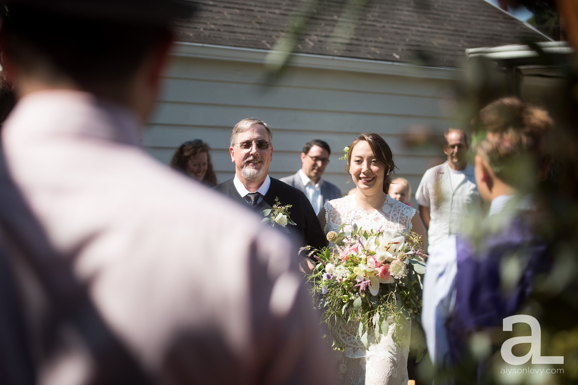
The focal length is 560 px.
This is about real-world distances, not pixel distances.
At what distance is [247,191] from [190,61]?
11.6 feet

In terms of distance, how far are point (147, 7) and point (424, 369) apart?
71 cm

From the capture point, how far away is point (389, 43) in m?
9.05

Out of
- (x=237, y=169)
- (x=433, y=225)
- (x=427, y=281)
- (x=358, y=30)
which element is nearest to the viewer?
(x=427, y=281)

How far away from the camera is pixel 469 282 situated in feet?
4.18

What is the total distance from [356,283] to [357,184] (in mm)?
1292

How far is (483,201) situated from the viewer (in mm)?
858

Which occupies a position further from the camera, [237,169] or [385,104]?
[385,104]

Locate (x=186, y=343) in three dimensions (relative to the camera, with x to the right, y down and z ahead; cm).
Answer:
(-14, 21, 77)

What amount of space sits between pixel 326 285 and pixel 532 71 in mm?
3092

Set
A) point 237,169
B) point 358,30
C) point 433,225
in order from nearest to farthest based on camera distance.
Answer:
point 237,169 < point 433,225 < point 358,30

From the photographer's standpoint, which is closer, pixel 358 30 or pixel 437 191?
pixel 437 191

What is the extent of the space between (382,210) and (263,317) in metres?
4.16

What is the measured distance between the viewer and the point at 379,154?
4879mm

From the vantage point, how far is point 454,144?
85 centimetres

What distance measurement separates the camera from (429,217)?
7.41m

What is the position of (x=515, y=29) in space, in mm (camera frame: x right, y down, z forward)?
(3997, -2873, 9938)

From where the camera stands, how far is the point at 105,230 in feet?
2.58

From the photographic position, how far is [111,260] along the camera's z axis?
775 millimetres

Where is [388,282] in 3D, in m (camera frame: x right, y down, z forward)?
(0.68, 0.61, 3.83)

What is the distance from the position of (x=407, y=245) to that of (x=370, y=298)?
513 millimetres

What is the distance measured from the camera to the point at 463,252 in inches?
55.6

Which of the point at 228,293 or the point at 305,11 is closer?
the point at 228,293
